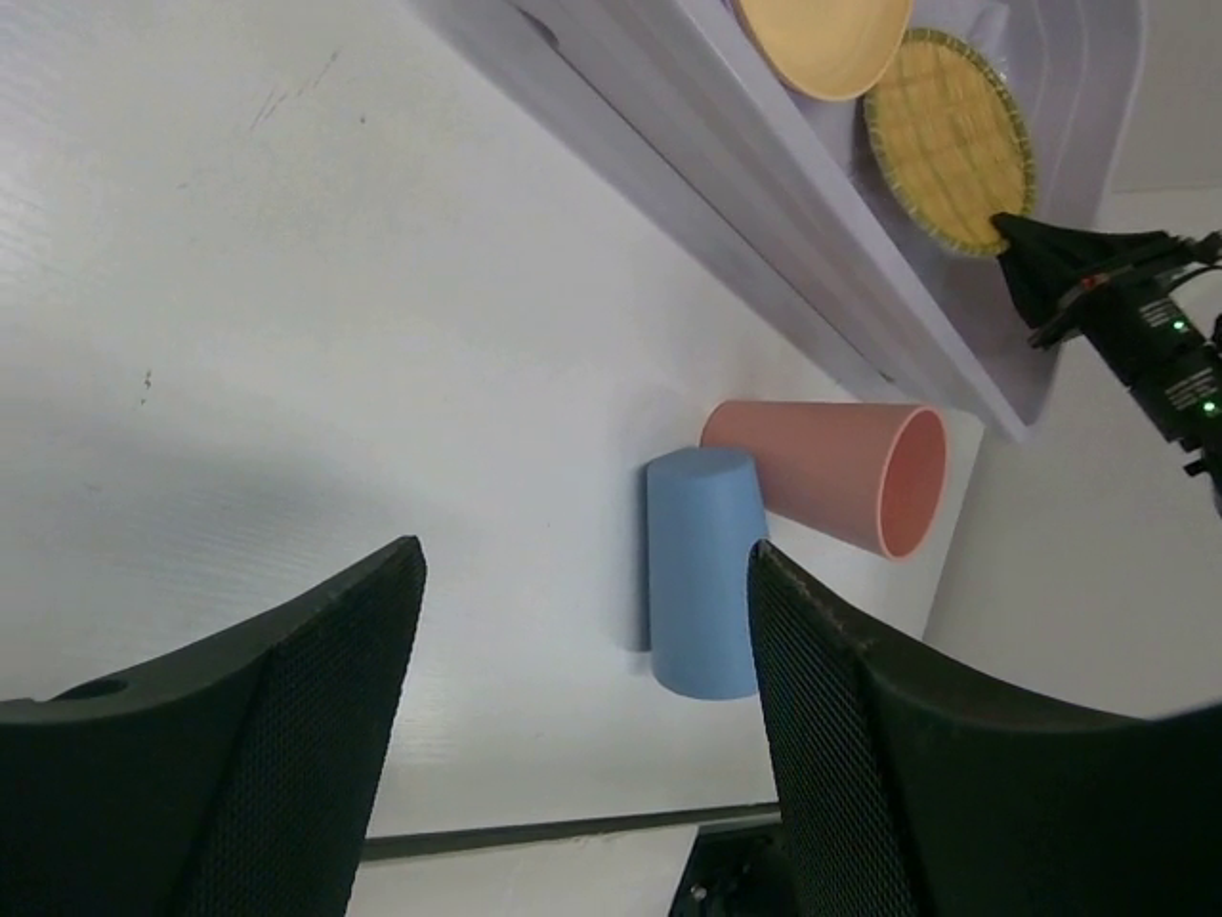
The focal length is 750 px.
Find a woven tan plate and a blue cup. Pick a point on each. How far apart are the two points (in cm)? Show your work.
Woven tan plate: at (948, 132), depth: about 56.5 cm
Blue cup: at (707, 520), depth: about 40.6 cm
Offset across the image: about 34.9 cm
Depth offset = 56.5 - 40.6 = 15.9 cm
Total distance = sqrt(offset across the image^2 + depth offset^2) = sqrt(34.9^2 + 15.9^2) = 38.4 cm
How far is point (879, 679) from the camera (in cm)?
8.1
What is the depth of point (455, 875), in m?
0.379
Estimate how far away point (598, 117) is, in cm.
36.4
